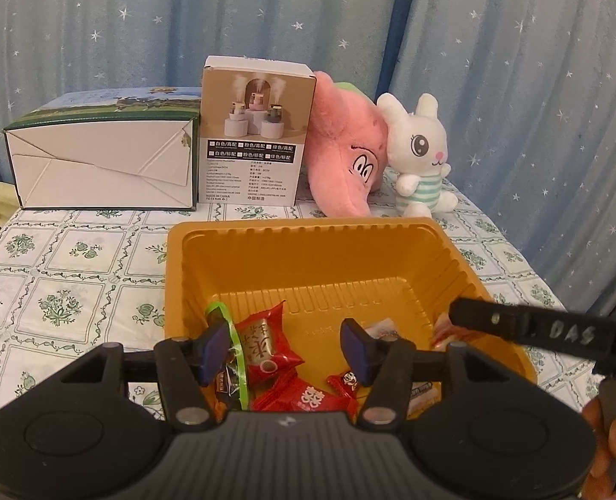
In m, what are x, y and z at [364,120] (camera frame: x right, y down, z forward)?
(0.080, -0.177, 0.410)

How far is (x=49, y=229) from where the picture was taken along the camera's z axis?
30.3cm

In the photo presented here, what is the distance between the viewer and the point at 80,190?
1.078 ft

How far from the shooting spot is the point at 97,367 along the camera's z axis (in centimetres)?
7.4

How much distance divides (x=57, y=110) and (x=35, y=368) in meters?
0.335

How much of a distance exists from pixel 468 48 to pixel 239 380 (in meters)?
0.668

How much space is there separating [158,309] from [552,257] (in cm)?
117.7

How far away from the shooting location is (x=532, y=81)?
0.541 metres

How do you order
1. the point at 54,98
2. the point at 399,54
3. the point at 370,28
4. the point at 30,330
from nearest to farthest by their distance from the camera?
the point at 30,330, the point at 370,28, the point at 399,54, the point at 54,98

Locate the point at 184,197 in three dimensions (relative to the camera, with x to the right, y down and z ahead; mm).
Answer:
(-154, -66, 374)

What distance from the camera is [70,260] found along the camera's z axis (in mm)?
278

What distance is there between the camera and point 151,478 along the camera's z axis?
0.039 metres

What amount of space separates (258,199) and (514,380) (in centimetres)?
39.2

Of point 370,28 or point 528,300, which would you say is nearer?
point 528,300

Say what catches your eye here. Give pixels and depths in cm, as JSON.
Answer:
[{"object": "humidifier box", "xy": [252, 140], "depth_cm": 37.0}, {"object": "orange tray", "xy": [308, 255], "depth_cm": 29.8}]

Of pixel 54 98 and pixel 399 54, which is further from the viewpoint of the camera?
pixel 54 98

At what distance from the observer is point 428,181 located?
428 mm

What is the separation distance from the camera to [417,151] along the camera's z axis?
39.7 cm
